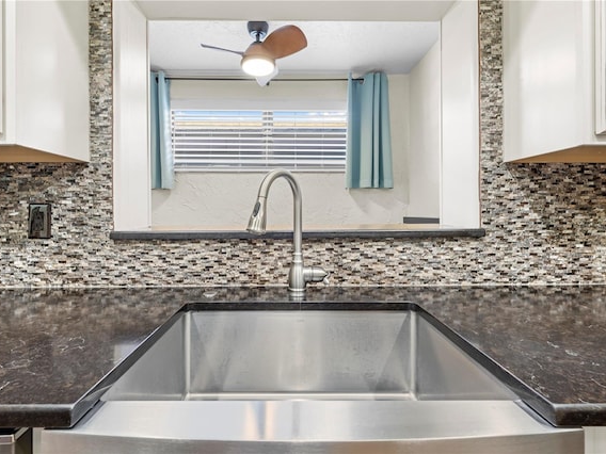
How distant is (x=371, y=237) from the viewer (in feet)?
4.11

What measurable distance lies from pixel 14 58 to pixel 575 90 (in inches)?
48.3

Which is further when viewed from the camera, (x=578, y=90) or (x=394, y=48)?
(x=394, y=48)

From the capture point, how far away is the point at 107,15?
1.23 metres

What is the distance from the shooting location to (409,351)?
1030 mm

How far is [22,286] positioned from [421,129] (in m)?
3.20

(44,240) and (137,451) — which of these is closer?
(137,451)

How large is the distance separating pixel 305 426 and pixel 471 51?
1217 mm

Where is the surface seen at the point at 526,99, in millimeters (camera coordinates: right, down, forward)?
(603, -345, 1144)

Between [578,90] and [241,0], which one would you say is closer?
[578,90]

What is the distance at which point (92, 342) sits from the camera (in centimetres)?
73

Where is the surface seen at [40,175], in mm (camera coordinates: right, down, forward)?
(-774, -152, 1205)

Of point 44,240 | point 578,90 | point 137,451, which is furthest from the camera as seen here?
point 44,240

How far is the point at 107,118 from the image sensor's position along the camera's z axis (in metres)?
1.23

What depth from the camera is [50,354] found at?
0.66 m

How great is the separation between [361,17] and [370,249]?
77 centimetres

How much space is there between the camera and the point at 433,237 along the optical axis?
126 centimetres

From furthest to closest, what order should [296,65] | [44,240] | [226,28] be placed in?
[296,65] > [226,28] > [44,240]

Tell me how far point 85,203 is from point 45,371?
74 centimetres

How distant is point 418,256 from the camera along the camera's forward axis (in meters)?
1.26

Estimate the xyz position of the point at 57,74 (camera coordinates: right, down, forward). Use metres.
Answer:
(-0.63, -0.39, 1.05)

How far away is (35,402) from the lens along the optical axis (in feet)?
1.59

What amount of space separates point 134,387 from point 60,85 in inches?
31.9
